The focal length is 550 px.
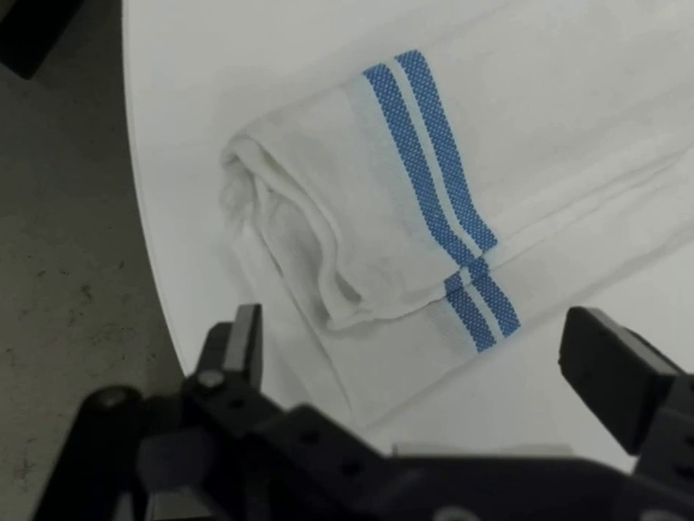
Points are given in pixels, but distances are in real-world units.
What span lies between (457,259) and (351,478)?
0.662 ft

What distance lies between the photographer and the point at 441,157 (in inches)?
9.95

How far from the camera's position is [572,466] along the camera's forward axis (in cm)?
9.8

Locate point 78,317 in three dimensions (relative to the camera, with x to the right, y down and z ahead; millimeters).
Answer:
(-479, 101, 947)

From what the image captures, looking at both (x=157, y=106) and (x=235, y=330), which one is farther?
(x=157, y=106)

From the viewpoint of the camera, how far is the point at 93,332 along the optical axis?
958mm

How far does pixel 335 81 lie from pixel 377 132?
0.096ft

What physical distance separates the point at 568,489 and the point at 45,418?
3.558 ft

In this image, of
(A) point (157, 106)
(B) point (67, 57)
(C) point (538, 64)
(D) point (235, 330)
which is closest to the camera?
(D) point (235, 330)

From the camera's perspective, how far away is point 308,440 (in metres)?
0.091

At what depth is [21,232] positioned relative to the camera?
898mm

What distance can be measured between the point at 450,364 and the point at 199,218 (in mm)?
148

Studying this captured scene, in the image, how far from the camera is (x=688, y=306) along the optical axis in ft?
1.041

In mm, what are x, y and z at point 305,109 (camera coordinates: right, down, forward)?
(-19, -66, 240)

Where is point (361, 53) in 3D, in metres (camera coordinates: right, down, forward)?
(0.006, -0.092, 0.246)

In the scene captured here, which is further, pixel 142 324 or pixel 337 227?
pixel 142 324

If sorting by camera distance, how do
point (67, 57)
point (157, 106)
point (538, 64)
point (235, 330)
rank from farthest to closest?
point (67, 57), point (538, 64), point (157, 106), point (235, 330)

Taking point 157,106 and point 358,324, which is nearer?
point 157,106

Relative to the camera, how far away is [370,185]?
25.7 centimetres

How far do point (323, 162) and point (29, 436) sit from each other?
3.248 feet

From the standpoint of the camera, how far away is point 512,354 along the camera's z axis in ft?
0.972

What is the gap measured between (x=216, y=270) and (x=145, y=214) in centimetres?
4.0

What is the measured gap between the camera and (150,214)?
0.784 feet
